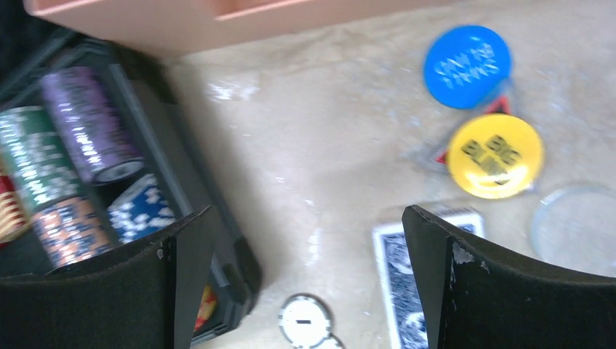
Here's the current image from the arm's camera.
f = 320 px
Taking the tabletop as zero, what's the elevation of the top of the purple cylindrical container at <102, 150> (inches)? 2.7
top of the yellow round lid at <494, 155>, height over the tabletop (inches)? 0.7
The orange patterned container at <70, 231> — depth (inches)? 7.7
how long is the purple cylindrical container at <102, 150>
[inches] 2.9
